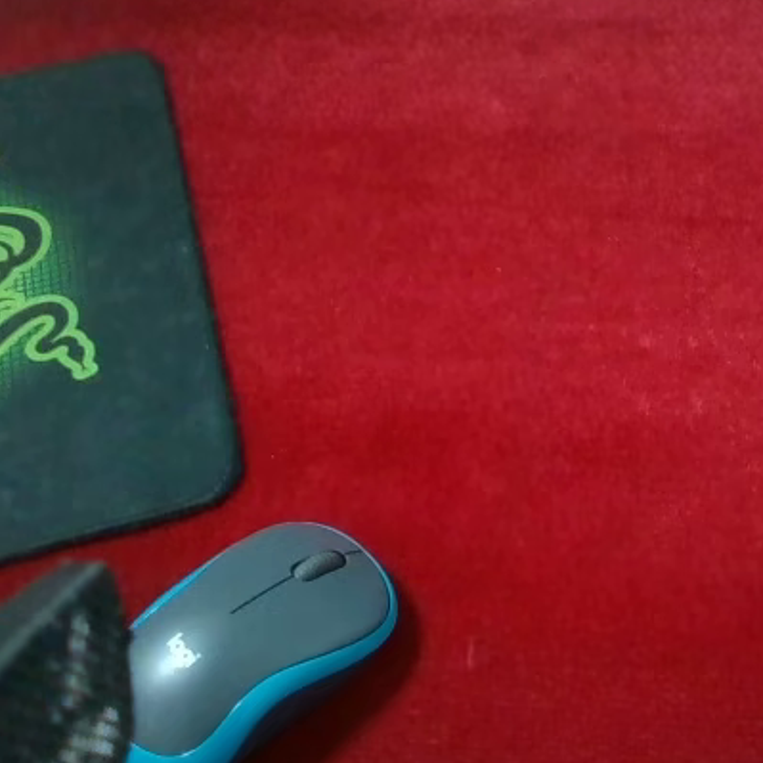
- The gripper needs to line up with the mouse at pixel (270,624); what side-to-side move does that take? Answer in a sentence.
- The left-right offset of the mouse at pixel (270,624) with respect to the end effector is 7.6 cm left.
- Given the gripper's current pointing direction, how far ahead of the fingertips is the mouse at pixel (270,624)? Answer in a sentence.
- Along where the gripper points, the separation between its tips and the mouse at pixel (270,624) is 19.4 cm.
